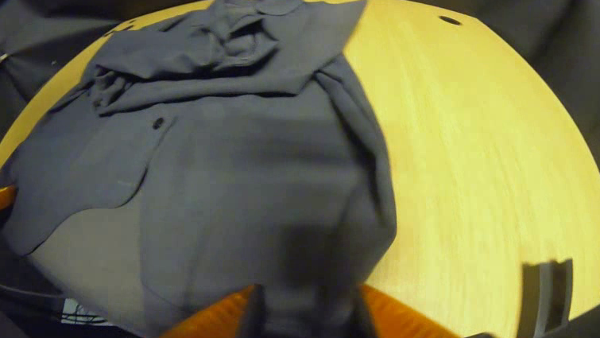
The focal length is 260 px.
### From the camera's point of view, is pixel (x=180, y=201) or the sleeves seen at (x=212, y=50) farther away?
the sleeves seen at (x=212, y=50)

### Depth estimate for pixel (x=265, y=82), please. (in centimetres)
24cm

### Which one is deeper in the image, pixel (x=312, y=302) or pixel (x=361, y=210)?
pixel (x=361, y=210)

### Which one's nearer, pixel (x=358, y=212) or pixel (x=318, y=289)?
pixel (x=318, y=289)

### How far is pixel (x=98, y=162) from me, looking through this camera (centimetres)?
20cm

